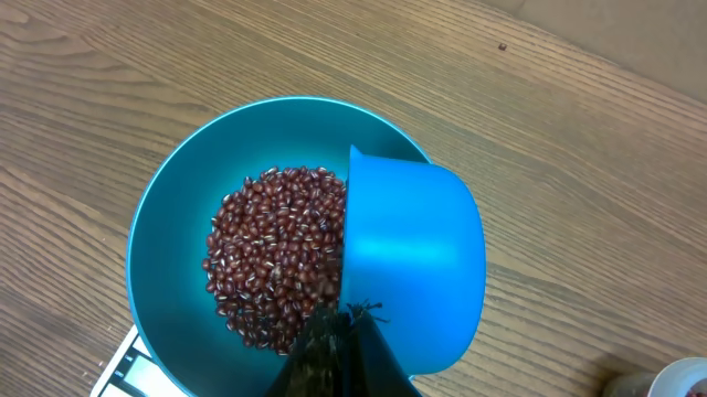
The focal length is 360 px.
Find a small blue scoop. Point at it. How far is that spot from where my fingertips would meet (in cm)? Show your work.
Where the fingertips would meet: pixel (349, 328), depth ≈ 9.5 cm
Small blue scoop: pixel (414, 265), depth ≈ 10.5 cm
Ahead = object depth − fingertip depth = 10.5 − 9.5 = 1.0 cm
Right of the fingertips ≈ 1.9 cm
Down from the fingertips ≈ -1.5 cm
Distance = √(ahead² + right² + down²) = √(1.0² + 1.9² + (-1.5)²) = 2.6 cm
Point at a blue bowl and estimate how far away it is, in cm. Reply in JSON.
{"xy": [155, 221], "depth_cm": 18.5}
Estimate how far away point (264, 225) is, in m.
0.225
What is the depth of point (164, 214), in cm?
19.1
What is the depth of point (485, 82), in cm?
34.7
